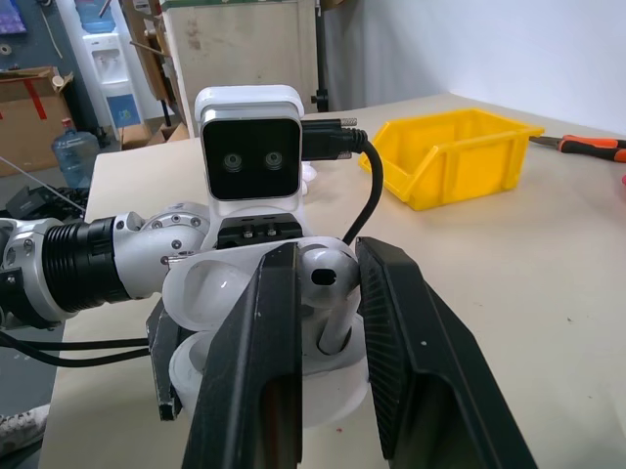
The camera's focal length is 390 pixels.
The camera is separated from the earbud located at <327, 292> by 0.09 m.
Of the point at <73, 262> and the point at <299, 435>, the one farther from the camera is the point at <73, 262>.
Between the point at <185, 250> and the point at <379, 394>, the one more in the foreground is the point at <379, 394>.
